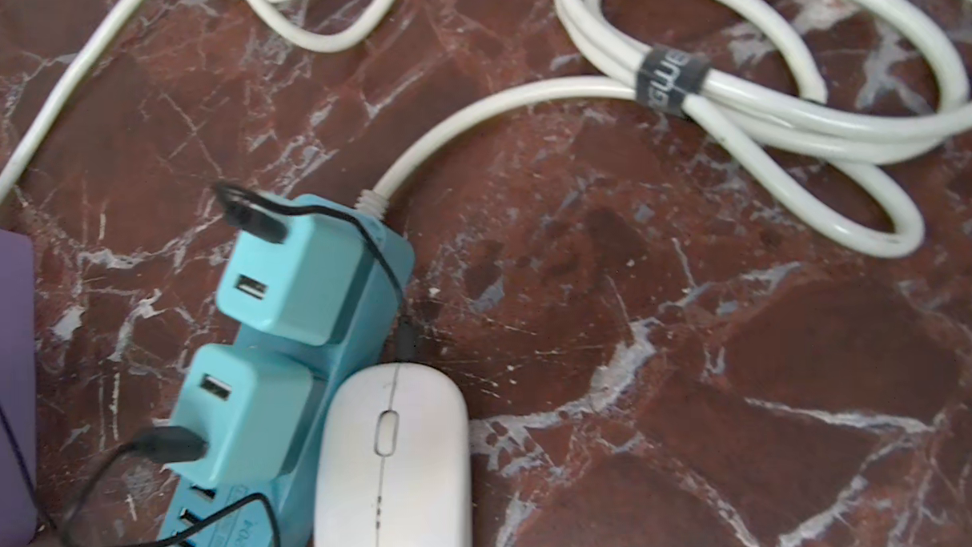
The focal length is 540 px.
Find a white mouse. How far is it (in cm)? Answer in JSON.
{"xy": [395, 516], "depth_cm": 19.5}
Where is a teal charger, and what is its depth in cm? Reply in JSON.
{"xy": [243, 408], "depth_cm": 17.4}
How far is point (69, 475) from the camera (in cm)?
28.0
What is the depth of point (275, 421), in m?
0.188
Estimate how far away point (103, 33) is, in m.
0.302
